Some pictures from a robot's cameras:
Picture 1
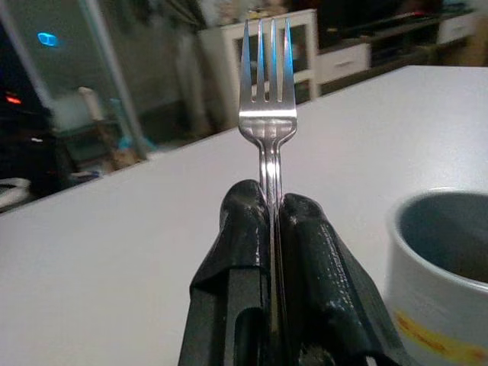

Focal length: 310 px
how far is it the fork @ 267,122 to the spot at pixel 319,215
62 mm
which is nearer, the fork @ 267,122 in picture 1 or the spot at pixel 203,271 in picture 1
The spot at pixel 203,271 in picture 1
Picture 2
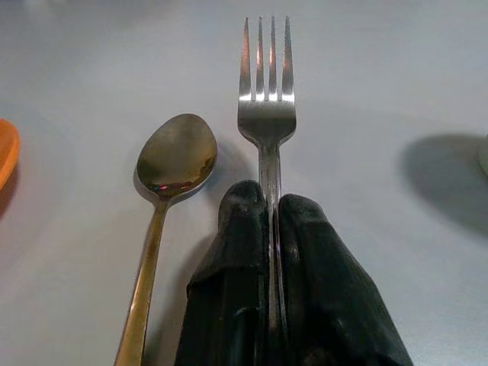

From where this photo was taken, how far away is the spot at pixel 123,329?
107 mm
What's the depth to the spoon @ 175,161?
156 mm
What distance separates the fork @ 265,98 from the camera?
135 mm
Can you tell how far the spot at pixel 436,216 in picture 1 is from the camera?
194 mm
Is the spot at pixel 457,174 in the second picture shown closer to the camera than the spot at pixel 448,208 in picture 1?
Yes
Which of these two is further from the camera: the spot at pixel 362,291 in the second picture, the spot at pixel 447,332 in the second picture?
The spot at pixel 447,332 in the second picture
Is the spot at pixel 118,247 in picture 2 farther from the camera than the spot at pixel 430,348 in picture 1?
No
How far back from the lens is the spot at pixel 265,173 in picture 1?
114 mm
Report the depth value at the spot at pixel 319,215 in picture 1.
79 mm
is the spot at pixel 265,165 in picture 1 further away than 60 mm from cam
Yes
